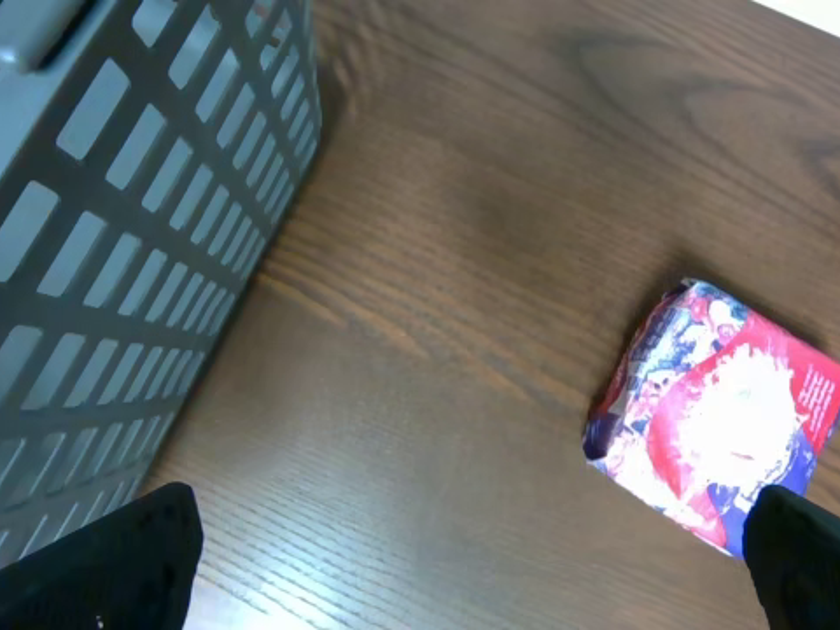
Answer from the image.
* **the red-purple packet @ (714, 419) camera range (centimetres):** 32.2
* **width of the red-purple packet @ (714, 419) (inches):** 4.8
